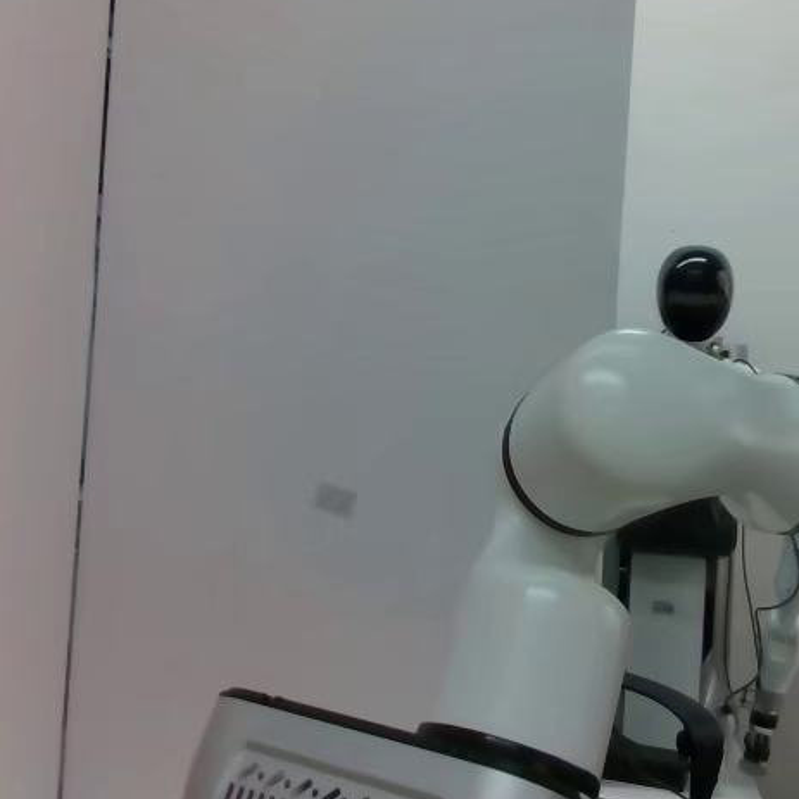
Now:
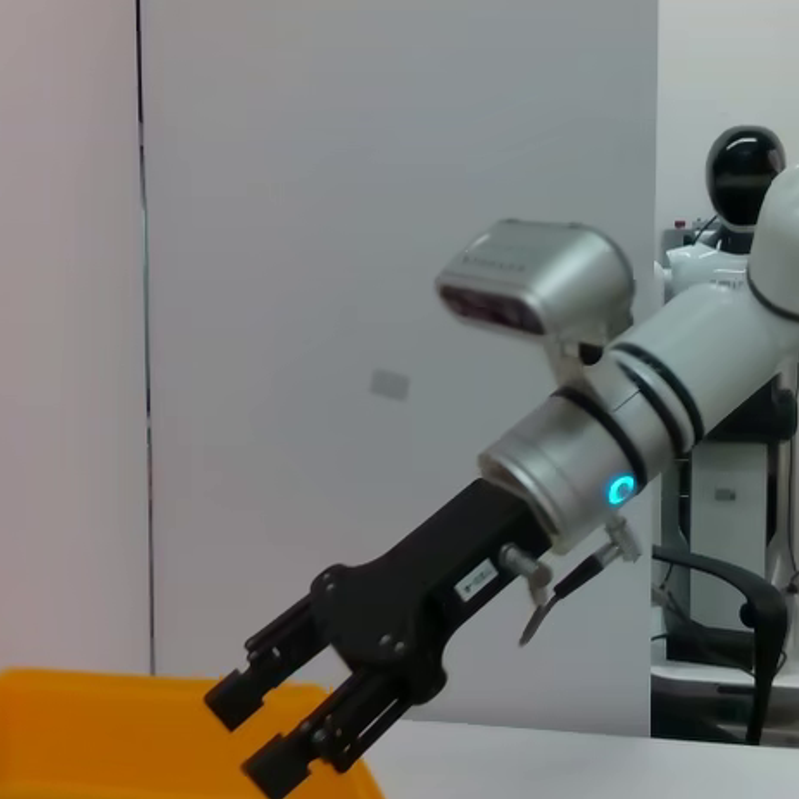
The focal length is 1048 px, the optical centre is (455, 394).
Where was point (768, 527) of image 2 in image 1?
[705, 642]
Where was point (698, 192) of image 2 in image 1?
[647, 305]
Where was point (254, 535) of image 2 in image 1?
[180, 650]
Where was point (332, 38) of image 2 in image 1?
[300, 148]
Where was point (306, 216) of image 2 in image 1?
[261, 321]
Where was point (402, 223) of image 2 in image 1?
[359, 334]
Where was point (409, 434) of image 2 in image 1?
[352, 550]
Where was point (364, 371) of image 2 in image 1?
[310, 483]
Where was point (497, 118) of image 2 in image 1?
[461, 237]
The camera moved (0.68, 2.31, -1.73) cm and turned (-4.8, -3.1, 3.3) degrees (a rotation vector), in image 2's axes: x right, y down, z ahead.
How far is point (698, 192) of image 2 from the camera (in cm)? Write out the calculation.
Same point in image 1: (647, 305)
Lens distortion: small
Without the rotation = (647, 305) rotated by (4.8, 3.1, -3.3) degrees = (701, 201)
Disparity in y = 201 − 192 = 9 px, too small to triangulate
Depth ≈ 267.6 cm
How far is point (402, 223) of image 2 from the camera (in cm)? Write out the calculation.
Same point in image 1: (359, 334)
Lens distortion: small
Without the rotation = (359, 334) rotated by (4.8, 3.1, -3.3) degrees = (410, 250)
Disparity in y = 250 − 223 = 27 px
Pixels from centre = 250 − 394 = -144 px
Depth = (focal length × move down − pixels from centre × move ahead) ÷ disparity = (1048 × 2.31 − (-144) × (-1.73)) ÷ 27 = (2420.88 − 249.12) ÷ 27 = 2171.76 ÷ 27 = 80.4 cm
